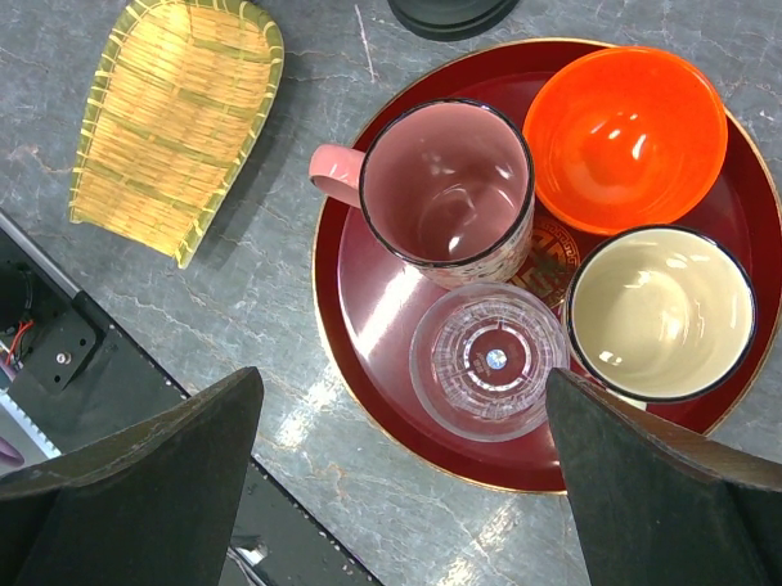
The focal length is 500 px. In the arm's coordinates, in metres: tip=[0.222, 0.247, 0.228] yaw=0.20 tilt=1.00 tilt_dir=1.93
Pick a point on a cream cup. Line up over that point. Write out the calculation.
Cream cup: at (659, 311)
Spot straight below the gripper: (478, 372)
Gap right in the image ≈ 0.117 m
Gap up in the image ≈ 0.038 m
Image right, in the arm's axes = (cos(yaw), sin(yaw)) = (cos(0.20), sin(0.20)) = (0.980, 0.199)
Image up, in the arm's axes = (-sin(yaw), cos(yaw)) = (-0.199, 0.980)
Move = gap right × image right + gap up × image up = 0.117 × (0.980, 0.199) + 0.038 × (-0.199, 0.980) = (0.107, 0.061) m
Goal = tip + move = (0.222, 0.247) + (0.107, 0.061) = (0.329, 0.308) m
Length of the move = √(0.107² + 0.061²) = 0.123 m
Lined up to begin with (within 0.02 m)? 0.123 ≥ 0.02, so no
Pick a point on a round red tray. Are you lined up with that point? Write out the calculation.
Round red tray: at (373, 301)
Spot straight below the gripper: (478, 372)
Gap right in the image ≈ -0.076 m
Gap up in the image ≈ 0.052 m
Image right, in the arm's axes = (cos(yaw), sin(yaw)) = (cos(0.20), sin(0.20)) = (0.980, 0.199)
Image up, in the arm's axes = (-sin(yaw), cos(yaw)) = (-0.199, 0.980)
Move = gap right × image right + gap up × image up = -0.076 × (0.980, 0.199) + 0.052 × (-0.199, 0.980) = (-0.085, 0.036) m
Goal = tip + move = (0.222, 0.247) + (-0.085, 0.036) = (0.137, 0.283) m
Length of the move = √((-0.085)² + 0.036²) = 0.092 m
Lined up (within 0.02 m)? 0.092 ≥ 0.02, so no
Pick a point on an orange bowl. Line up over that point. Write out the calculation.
Orange bowl: at (627, 134)
Spot straight below the gripper: (478, 372)
Gap right in the image ≈ 0.099 m
Gap up in the image ≈ 0.145 m
Image right, in the arm's axes = (cos(yaw), sin(yaw)) = (cos(0.20), sin(0.20)) = (0.980, 0.199)
Image up, in the arm's axes = (-sin(yaw), cos(yaw)) = (-0.199, 0.980)
Move = gap right × image right + gap up × image up = 0.099 × (0.980, 0.199) + 0.145 × (-0.199, 0.980) = (0.068, 0.162) m
Goal = tip + move = (0.222, 0.247) + (0.068, 0.162) = (0.290, 0.409) m
Length of the move = √(0.068² + 0.162²) = 0.176 m
Lined up to begin with (within 0.02 m)? 0.176 ≥ 0.02, so no
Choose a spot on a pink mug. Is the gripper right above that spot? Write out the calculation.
Pink mug: at (441, 185)
Spot straight below the gripper: (478, 372)
Gap right in the image ≈ -0.019 m
Gap up in the image ≈ 0.125 m
Image right, in the arm's axes = (cos(yaw), sin(yaw)) = (cos(0.20), sin(0.20)) = (0.980, 0.199)
Image up, in the arm's axes = (-sin(yaw), cos(yaw)) = (-0.199, 0.980)
Move = gap right × image right + gap up × image up = -0.019 × (0.980, 0.199) + 0.125 × (-0.199, 0.980) = (-0.043, 0.119) m
Goal = tip + move = (0.222, 0.247) + (-0.043, 0.119) = (0.179, 0.366) m
Length of the move = √((-0.043)² + 0.119²) = 0.127 m
Lined up (within 0.02 m)? 0.127 ≥ 0.02, so no
